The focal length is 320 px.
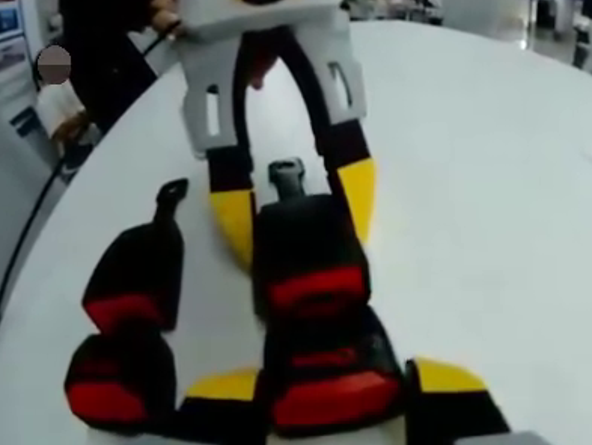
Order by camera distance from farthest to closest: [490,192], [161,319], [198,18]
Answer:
[490,192], [161,319], [198,18]

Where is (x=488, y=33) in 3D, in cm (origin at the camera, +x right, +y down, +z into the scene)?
(93.5, -95.5, 116.8)

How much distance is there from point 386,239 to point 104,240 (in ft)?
0.701

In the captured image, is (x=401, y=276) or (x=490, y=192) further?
(x=490, y=192)

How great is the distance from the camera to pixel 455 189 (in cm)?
21.3

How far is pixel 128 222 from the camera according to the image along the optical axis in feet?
0.784

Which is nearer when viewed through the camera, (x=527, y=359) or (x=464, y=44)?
(x=527, y=359)

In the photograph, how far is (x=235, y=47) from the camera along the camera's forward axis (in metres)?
0.137

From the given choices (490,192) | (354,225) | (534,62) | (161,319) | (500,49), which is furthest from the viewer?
(500,49)

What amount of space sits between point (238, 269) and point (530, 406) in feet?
0.555

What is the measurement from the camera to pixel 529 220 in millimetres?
177

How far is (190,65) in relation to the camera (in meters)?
0.138

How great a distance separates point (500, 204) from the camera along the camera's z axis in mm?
193

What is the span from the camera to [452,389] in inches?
3.07

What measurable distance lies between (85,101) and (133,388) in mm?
1166

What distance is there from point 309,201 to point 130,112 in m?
0.531

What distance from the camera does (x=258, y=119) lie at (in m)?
0.367

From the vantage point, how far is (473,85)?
1.304 feet

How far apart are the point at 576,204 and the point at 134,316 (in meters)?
0.309

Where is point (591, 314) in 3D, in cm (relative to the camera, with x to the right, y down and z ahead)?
(16.1, 5.1, 11.3)

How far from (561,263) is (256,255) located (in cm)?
18.1

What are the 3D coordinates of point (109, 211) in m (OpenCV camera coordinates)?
(-0.174, -0.010, 0.259)

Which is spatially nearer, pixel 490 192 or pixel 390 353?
pixel 390 353
